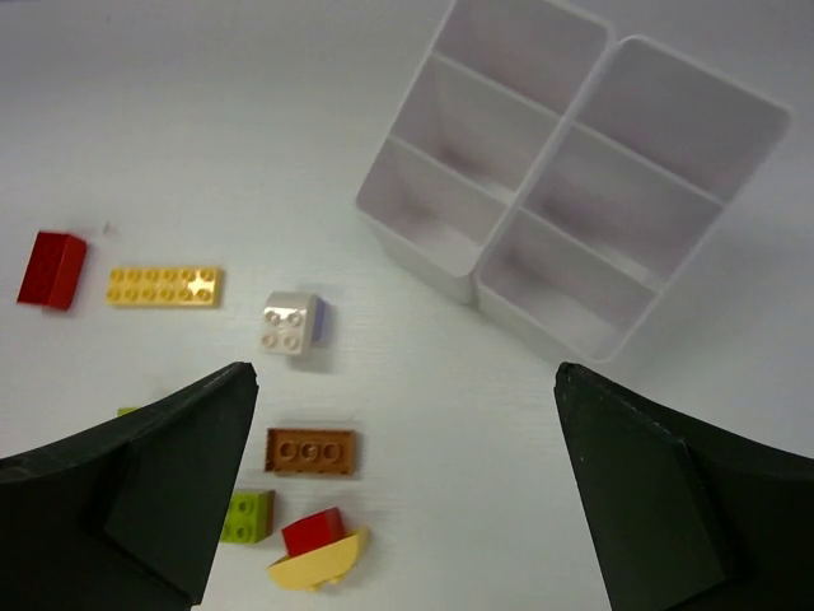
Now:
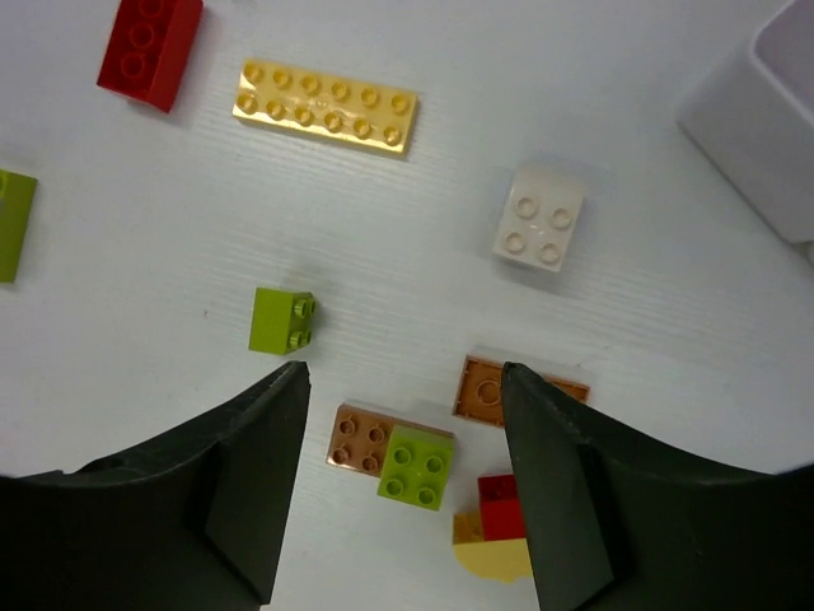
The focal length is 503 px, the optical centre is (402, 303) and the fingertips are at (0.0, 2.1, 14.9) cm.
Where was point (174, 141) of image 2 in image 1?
[71, 327]
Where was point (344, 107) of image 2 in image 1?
[173, 284]
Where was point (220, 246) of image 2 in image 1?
[100, 388]
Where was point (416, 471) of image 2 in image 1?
[233, 514]
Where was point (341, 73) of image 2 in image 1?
[169, 264]
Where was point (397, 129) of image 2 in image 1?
[206, 290]
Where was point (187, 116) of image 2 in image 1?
[80, 310]
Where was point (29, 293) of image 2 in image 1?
out of view
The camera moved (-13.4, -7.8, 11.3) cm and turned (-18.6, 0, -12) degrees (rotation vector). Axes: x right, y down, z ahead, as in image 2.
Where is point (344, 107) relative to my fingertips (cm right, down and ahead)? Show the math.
Match in image 1: (173, 284)
Lens distortion: small
Without the rotation = (173, 284) rotated by (18.6, 0, 12) degrees = (181, 60)
Parallax in x = 181 - 344 = -163 px
Pixels from centre = 181 - 402 = -221 px
Depth = (focal length * move right - pixels from centre * move ahead) / parallax = (503 * (-13.4) - (-221) * 11.3) / (-163) = (-6740.2 - (-2497.3)) / (-163) = -4242.9 / (-163) = 26.0 cm
Right of the camera = (x - centre x) * depth / focal length = (344 - 402) * 26.0 / 503 = -3.0 cm
Down from the camera = (y - centre y) * depth / focal length = (107 - 303) * 26.0 / 503 = -10.1 cm
Offset = (right, down, depth) - fingertips = (-3.0, -10.1, 26.0) - (0.0, 2.1, 14.9) = (-3.0, -12.2, 11.1) cm
Between the fingers? no
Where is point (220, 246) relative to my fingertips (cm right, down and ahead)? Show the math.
Match in image 1: (100, 388)
Lens distortion: small
Without the rotation = (100, 388) rotated by (18.6, 0, 12) degrees = (100, 158)
Parallax in x = 100 - 220 = -120 px
Pixels from centre = 100 - 402 = -302 px
Depth = (focal length * move right - pixels from centre * move ahead) / parallax = (503 * (-13.4) - (-302) * 11.3) / (-120) = (-6740.2 - (-3412.6)) / (-120) = -3327.6 / (-120) = 27.7 cm
Right of the camera = (x - centre x) * depth / focal length = (220 - 402) * 27.7 / 503 = -10.0 cm
Down from the camera = (y - centre y) * depth / focal length = (246 - 303) * 27.7 / 503 = -3.1 cm
Offset = (right, down, depth) - fingertips = (-10.0, -3.1, 27.7) - (0.0, 2.1, 14.9) = (-10.0, -5.2, 12.8) cm
Between the fingers? no
